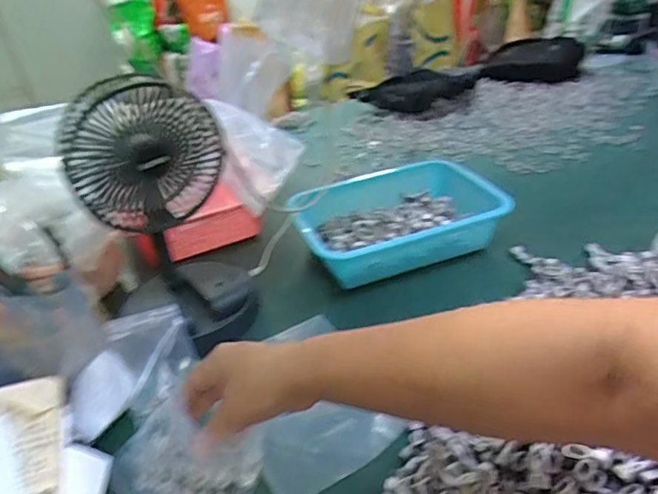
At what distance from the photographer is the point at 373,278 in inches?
25.59

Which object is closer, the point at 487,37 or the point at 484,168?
the point at 484,168

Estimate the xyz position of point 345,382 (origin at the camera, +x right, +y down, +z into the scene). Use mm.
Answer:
(11, 89, 339)

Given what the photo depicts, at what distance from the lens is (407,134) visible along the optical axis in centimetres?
103.5

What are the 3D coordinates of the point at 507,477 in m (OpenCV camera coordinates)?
(0.127, 0.164, 0.365)

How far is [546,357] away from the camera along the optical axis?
27.6 cm

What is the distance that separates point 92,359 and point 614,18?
116.0 centimetres

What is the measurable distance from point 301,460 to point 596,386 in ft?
0.910

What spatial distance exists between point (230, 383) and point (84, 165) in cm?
29.5

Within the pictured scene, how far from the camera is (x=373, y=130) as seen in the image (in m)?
1.108

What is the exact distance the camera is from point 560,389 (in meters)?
0.273

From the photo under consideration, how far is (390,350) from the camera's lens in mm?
321

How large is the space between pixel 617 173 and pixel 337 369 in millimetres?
668

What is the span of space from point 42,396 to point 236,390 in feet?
0.500

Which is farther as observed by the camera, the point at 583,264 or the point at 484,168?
the point at 484,168

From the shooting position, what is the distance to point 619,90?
97.5cm

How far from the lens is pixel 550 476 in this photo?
352 millimetres

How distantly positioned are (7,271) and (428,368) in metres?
0.468

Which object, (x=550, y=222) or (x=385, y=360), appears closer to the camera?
(x=385, y=360)

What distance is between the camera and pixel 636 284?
1.669ft

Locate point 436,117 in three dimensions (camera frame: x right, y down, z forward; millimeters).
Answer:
(225, -272, 1079)

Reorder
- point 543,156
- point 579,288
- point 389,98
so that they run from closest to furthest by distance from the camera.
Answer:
point 579,288
point 543,156
point 389,98

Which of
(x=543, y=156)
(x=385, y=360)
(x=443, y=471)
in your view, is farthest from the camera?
(x=543, y=156)
